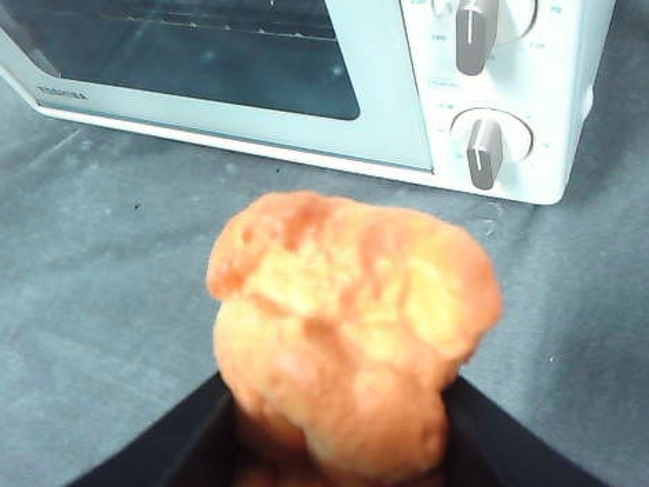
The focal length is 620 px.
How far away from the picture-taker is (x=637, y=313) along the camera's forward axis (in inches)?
11.88

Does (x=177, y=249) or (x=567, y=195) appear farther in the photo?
(x=177, y=249)

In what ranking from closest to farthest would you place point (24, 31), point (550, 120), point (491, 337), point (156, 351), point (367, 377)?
point (367, 377)
point (550, 120)
point (491, 337)
point (156, 351)
point (24, 31)

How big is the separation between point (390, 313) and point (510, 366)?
0.760 feet

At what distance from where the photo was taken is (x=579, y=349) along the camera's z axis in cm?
30.1

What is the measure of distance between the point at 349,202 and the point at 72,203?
0.380 meters

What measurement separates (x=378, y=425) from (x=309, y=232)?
0.032m

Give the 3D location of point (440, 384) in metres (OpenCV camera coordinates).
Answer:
(0.018, 0.022, 0.097)

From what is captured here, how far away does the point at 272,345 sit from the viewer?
0.091 meters

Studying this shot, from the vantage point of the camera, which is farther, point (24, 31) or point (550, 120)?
point (24, 31)

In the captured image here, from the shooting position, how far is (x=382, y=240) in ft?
0.322

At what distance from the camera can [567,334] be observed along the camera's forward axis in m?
0.306

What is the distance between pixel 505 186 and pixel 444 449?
231 mm

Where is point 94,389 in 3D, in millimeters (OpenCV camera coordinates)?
(-132, 84, 362)

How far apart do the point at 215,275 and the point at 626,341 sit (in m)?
0.256

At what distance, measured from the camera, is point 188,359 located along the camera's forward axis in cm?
35.6

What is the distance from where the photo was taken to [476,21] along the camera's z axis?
20.4cm

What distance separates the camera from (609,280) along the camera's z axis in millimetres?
313

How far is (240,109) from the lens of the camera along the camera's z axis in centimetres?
36.0

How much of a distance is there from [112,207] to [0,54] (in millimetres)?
119

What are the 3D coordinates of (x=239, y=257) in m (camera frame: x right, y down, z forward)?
(-0.014, 0.002, 0.099)

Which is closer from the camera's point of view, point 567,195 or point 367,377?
point 367,377

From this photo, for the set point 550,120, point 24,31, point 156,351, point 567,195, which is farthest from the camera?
point 24,31
